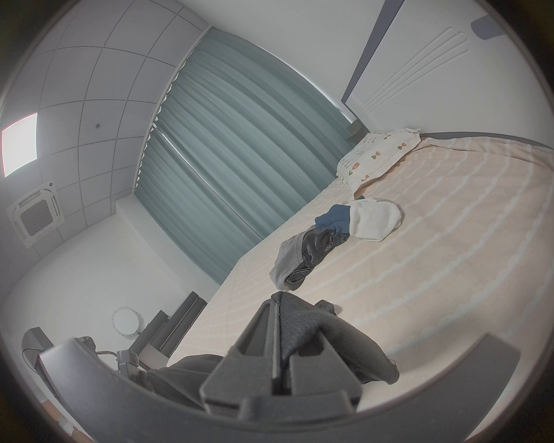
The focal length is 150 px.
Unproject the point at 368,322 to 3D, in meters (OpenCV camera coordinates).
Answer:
(0.170, 0.186, 0.218)

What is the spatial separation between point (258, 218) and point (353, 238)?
5.046 ft

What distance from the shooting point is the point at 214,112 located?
144.9cm

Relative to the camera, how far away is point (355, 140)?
4.180 ft

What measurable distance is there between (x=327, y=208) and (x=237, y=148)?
1303 mm

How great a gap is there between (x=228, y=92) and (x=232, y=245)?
6.691 ft

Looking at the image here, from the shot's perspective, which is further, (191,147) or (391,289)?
(191,147)

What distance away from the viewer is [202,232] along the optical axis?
227.9 cm

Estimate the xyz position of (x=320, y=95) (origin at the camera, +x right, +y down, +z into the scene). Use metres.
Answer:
(0.433, -1.258, 1.175)

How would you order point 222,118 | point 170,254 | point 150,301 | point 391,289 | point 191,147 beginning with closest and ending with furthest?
point 391,289, point 222,118, point 191,147, point 150,301, point 170,254

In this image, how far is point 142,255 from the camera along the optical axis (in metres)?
2.165

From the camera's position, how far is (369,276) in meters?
0.298

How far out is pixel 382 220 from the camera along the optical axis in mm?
340

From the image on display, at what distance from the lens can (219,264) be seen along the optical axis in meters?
2.510

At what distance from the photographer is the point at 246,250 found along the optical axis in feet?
7.171

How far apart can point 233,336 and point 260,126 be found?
1.759 m

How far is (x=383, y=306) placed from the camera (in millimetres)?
218

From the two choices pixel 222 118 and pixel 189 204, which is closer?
pixel 222 118

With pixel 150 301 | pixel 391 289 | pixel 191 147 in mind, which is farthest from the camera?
pixel 150 301

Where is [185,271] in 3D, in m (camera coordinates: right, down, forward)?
(-1.734, 0.938, 2.482)

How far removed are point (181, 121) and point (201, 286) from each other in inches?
109.97

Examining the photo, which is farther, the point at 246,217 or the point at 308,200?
the point at 246,217

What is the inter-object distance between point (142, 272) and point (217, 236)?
65.17 inches
